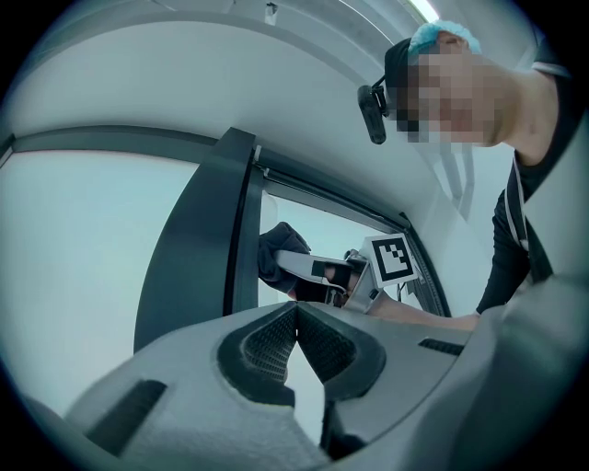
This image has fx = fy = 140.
Input: Depth estimate for pixel (165, 246), please. (Unit: m) Round it. Format: JSON
Output: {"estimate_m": 0.11}
Input: Straight-line distance, pixel (227, 249) to pixel (183, 151), in m? Round it. Format: JSON
Output: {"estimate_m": 0.37}
Input: Give the depth of pixel (183, 151) relative to the camera. (Unit: m) Round it. Format: JSON
Output: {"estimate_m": 0.29}
Input: More than 0.2 metres between the camera and pixel (282, 345)? Format: JSON
Output: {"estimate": false}
Input: Report the depth value at pixel (271, 131). (Unit: m) Round it. Format: JSON
Output: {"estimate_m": 0.33}
Input: What's the depth to pixel (239, 178), in m? Round it. Format: JSON
Output: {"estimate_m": 0.21}
